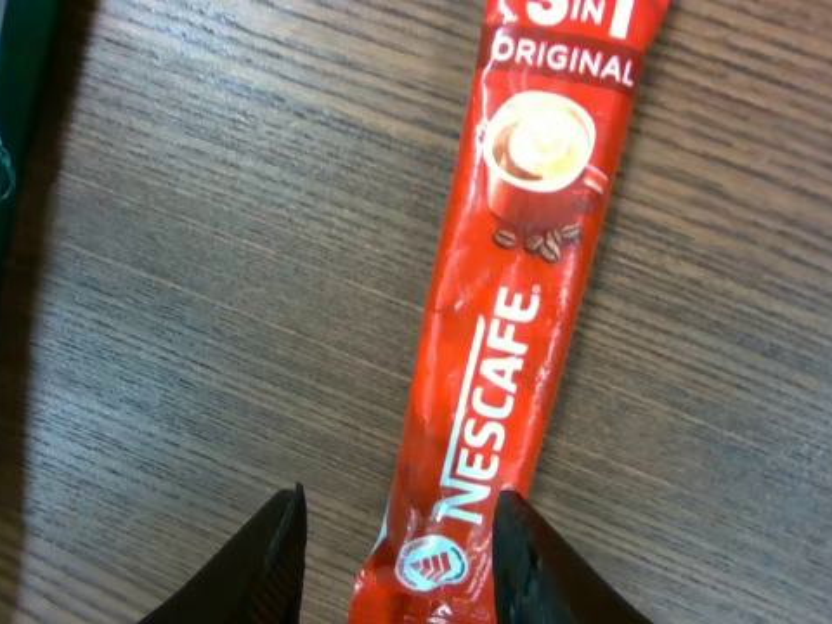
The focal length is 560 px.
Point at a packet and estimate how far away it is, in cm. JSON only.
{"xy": [564, 45], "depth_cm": 9.1}
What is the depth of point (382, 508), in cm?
12.5
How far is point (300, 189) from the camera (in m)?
0.116
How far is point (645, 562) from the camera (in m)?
0.118
